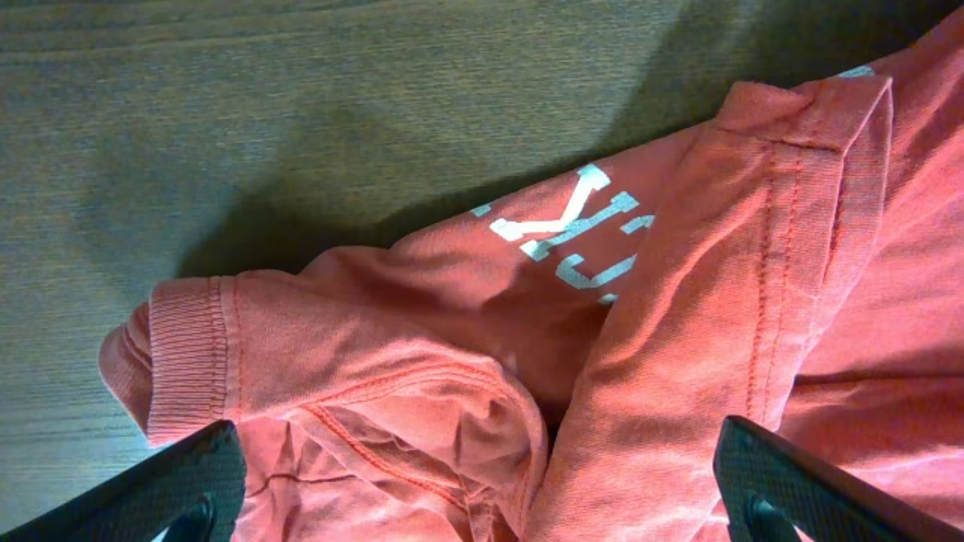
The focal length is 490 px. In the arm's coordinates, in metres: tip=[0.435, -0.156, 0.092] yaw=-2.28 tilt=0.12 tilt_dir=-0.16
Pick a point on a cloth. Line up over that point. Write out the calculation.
Cloth: pixel (714, 279)
Spot straight below the gripper: (497, 280)
Error right in the image ≈ 0.066 m
Error up in the image ≈ 0.012 m
Image right, in the arm's axes = (cos(yaw), sin(yaw)) = (cos(-2.28), sin(-2.28)) = (-0.651, -0.759)
Image up, in the arm's axes = (-sin(yaw), cos(yaw)) = (0.759, -0.651)
Move = error right × image right + error up × image up = 0.066 × (-0.651, -0.759) + 0.012 × (0.759, -0.651) = (-0.034, -0.058) m
Target = tip + move = (0.435, -0.156) + (-0.034, -0.058) = (0.401, -0.214) m
Distance to move = √((-0.034)² + (-0.058)²) = 0.067 m
Already lined up (within 0.02 m)? 0.067 ≥ 0.02, so no
